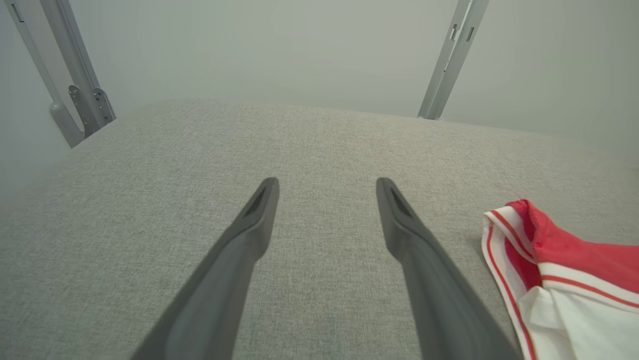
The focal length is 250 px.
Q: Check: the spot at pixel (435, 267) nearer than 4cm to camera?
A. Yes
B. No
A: B
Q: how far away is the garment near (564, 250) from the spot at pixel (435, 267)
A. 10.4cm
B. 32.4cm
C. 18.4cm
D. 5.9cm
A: C
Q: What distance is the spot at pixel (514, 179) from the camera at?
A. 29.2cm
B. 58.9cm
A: A
